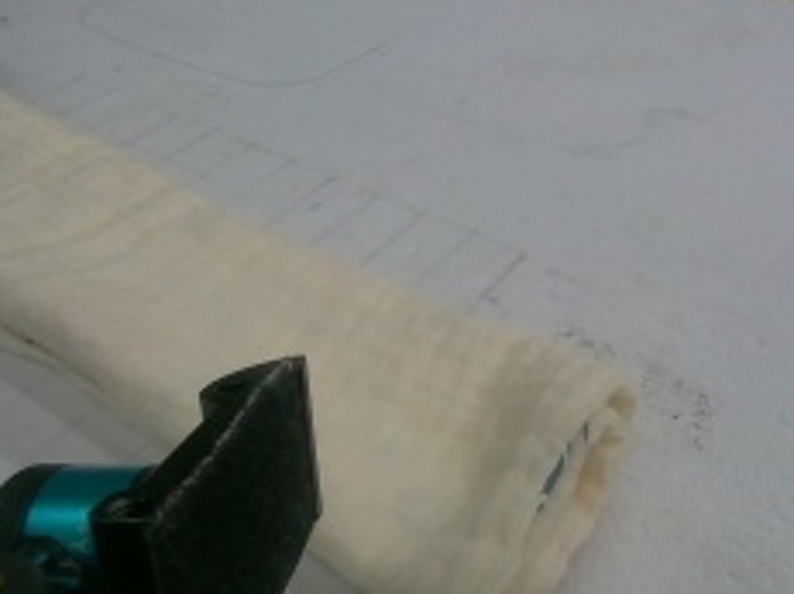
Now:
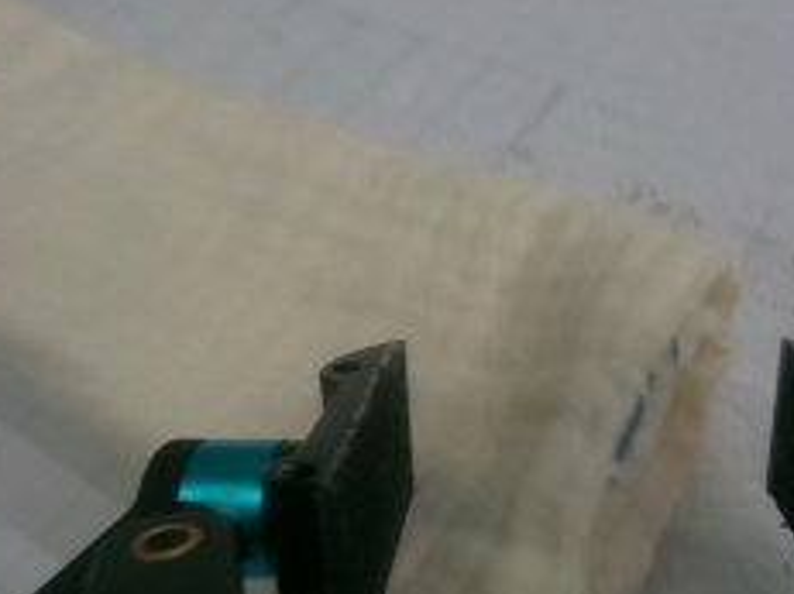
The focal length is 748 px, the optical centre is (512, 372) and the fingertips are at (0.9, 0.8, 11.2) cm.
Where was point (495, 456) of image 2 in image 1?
[464, 498]
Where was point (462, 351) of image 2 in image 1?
[450, 429]
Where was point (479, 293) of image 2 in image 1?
[463, 392]
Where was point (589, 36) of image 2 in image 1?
[544, 218]
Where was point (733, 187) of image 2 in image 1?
[639, 331]
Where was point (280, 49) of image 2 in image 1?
[317, 213]
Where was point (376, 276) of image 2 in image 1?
[394, 376]
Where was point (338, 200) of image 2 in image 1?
[371, 324]
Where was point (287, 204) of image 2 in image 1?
[335, 324]
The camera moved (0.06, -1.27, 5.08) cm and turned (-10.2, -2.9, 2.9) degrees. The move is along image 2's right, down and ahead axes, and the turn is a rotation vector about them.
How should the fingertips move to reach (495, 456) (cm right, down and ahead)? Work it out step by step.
In image 1: (464, 498)
Lens distortion: small
With the camera's turn undone = (464, 498) rotated by (10.2, 2.9, -2.9) degrees = (505, 365)
Parallax in y = 365 - 456 = -91 px
Pixels from centre = 365 - 372 = -7 px
Depth = (focal length * move down - pixels from centre * move ahead) / parallax = (748 * (-1.27) - (-7) * 5.08) / (-91) = (-949.96 - (-35.56)) / (-91) = -914.4 / (-91) = 10.0 cm
Right of the camera = (x - centre x) * depth / focal length = (495 - 512) * 10.0 / 748 = -0.2 cm
Down from the camera = (y - centre y) * depth / focal length = (456 - 372) * 10.0 / 748 = 1.1 cm
Offset = (right, down, depth) - fingertips = (-0.2, 1.1, 10.0) - (0.9, 0.8, 11.2) = (-1.1, 0.3, -1.2) cm
Between the fingers? yes
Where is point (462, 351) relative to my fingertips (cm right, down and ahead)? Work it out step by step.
In image 1: (450, 429)
Lens distortion: small
With the camera's turn undone = (450, 429) rotated by (10.2, 2.9, -2.9) degrees = (488, 298)
Parallax in y = 298 - 351 = -53 px
Pixels from centre = 298 - 372 = -74 px
Depth = (focal length * move down - pixels from centre * move ahead) / parallax = (748 * (-1.27) - (-74) * 5.08) / (-53) = (-949.96 - (-375.92)) / (-53) = -574.04 / (-53) = 10.8 cm
Right of the camera = (x - centre x) * depth / focal length = (462 - 512) * 10.8 / 748 = -0.7 cm
Down from the camera = (y - centre y) * depth / focal length = (351 - 372) * 10.8 / 748 = -0.3 cm
Offset = (right, down, depth) - fingertips = (-0.7, -0.3, 10.8) - (0.9, 0.8, 11.2) = (-1.6, -1.1, -0.4) cm
Between the fingers? maybe
